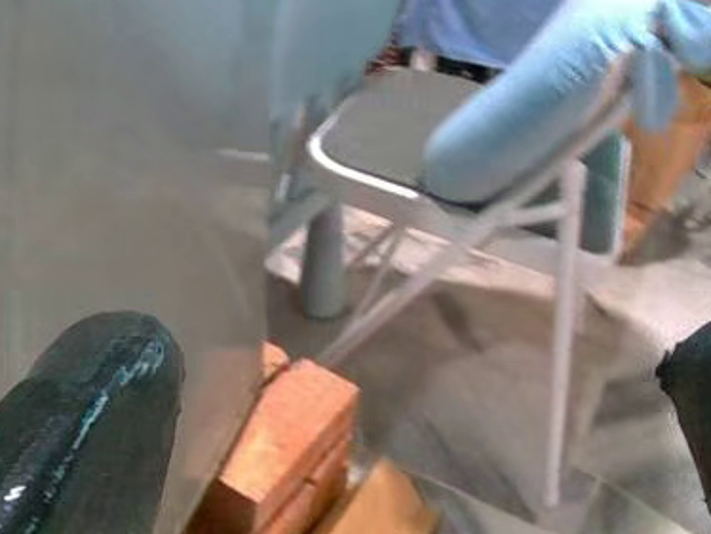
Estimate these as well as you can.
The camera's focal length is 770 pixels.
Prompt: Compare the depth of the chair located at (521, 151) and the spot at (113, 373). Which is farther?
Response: My answer is the chair located at (521, 151).

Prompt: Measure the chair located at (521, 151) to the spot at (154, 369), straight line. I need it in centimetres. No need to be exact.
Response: My estimate is 71 cm.

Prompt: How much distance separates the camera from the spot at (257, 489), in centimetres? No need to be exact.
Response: It's 78 cm away.

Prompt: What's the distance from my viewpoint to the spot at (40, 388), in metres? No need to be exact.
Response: 0.07 m or so.

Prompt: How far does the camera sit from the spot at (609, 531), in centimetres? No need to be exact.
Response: Maybe 101 cm.

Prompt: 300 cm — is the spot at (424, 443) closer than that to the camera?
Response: yes

